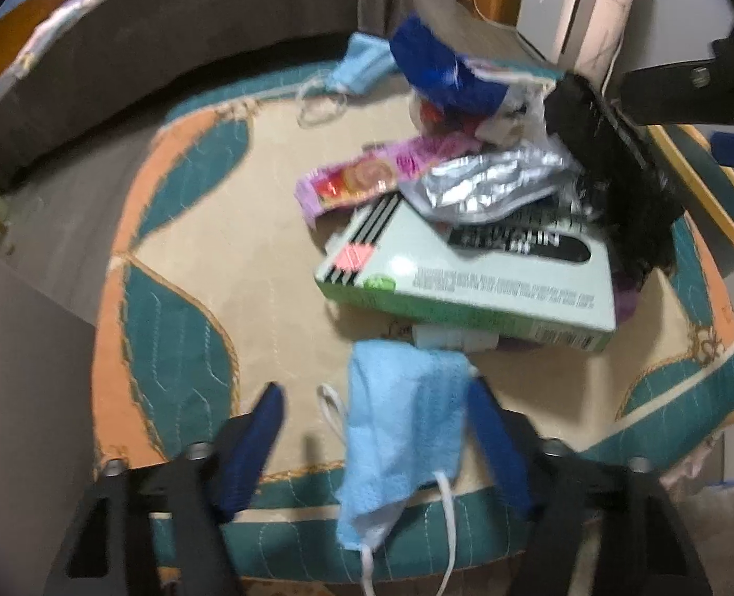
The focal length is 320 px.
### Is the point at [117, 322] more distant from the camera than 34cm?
Nope

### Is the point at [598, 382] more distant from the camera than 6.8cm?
Yep

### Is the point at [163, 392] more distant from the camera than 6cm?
Yep

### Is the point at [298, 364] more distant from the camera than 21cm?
Nope

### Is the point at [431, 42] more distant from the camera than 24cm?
Nope

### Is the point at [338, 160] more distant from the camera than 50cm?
Nope

